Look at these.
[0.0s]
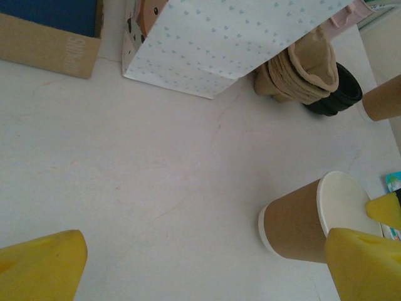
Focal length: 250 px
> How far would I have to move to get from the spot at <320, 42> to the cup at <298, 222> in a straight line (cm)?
26.6
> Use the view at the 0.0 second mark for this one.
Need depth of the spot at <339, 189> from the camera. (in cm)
22.6
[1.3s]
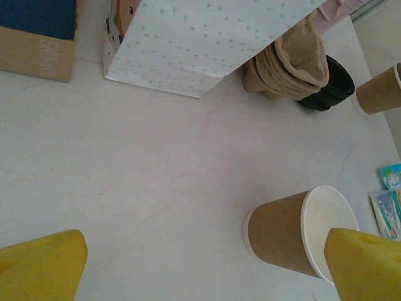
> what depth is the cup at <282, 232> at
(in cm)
22.6
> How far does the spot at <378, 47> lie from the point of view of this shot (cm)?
68.0
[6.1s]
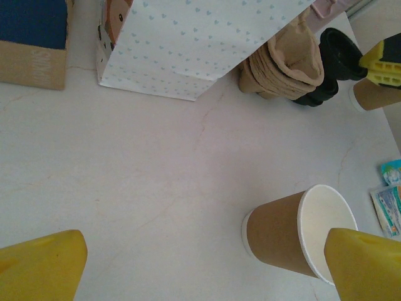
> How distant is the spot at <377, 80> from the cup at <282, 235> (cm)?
30.0
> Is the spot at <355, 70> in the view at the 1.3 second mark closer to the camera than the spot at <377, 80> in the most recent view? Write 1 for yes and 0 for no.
0
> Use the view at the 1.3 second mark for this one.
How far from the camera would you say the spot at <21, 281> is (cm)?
6.3
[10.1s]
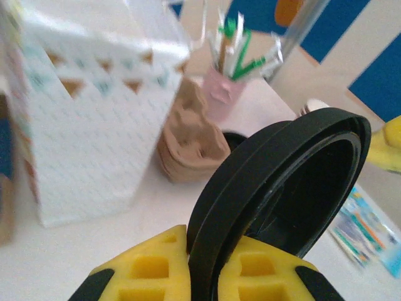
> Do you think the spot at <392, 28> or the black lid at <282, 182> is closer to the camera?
black lid at <282, 182>
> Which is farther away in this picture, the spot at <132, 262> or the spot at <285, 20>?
spot at <285, 20>
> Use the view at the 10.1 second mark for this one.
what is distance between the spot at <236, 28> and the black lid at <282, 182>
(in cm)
43.7
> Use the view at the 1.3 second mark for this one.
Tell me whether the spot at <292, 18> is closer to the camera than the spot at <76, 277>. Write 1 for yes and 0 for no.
0
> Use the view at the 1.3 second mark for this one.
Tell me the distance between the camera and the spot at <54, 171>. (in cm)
19.9
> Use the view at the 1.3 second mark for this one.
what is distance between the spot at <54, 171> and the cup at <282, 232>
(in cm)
20.5
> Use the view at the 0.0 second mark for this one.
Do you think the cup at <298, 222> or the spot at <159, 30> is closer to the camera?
spot at <159, 30>
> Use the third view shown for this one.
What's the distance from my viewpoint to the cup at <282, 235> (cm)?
22.3
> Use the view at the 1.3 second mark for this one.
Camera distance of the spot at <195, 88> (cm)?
27.5
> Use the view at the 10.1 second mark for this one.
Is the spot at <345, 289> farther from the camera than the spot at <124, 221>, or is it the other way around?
spot at <345, 289>
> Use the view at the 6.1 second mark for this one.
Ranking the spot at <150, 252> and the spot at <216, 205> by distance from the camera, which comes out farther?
spot at <216, 205>
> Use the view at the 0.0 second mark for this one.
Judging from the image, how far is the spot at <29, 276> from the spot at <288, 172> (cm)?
33.0
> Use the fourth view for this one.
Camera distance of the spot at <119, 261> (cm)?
6.7
